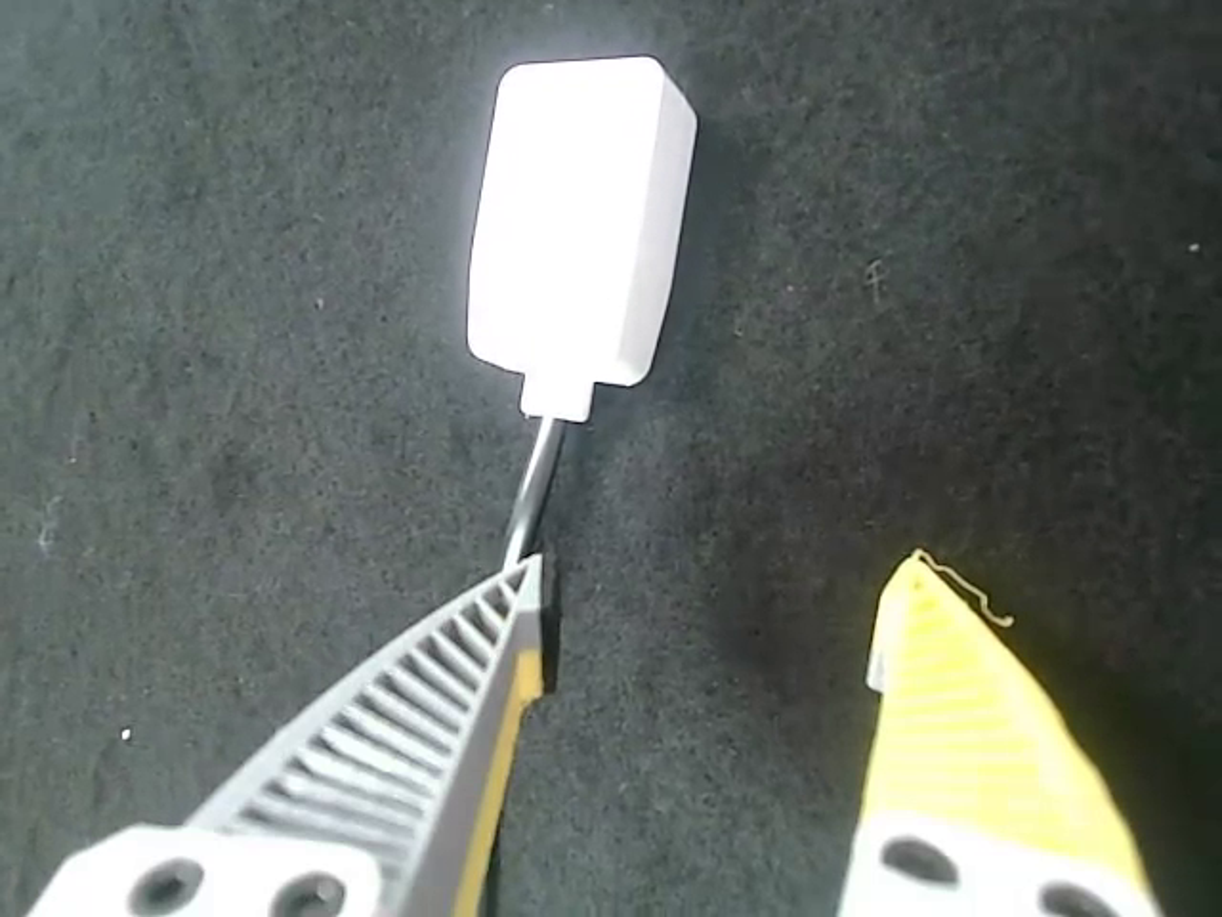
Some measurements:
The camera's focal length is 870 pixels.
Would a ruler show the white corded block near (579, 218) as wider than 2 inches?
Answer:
no
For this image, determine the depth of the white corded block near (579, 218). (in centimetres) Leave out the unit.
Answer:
13.7
